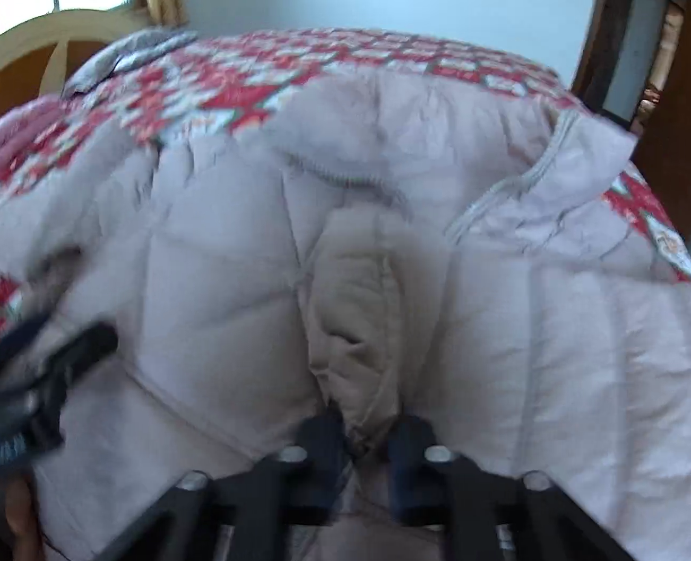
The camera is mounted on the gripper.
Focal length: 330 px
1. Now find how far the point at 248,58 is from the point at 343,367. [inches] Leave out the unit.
33.8
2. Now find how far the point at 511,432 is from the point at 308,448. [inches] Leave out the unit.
3.3
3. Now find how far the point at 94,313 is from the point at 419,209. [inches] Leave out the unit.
7.9
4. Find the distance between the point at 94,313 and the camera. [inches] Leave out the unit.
5.4
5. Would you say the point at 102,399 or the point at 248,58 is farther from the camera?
point at 248,58
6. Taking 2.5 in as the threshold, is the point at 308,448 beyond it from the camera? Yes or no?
Yes.
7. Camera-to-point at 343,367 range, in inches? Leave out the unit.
4.5
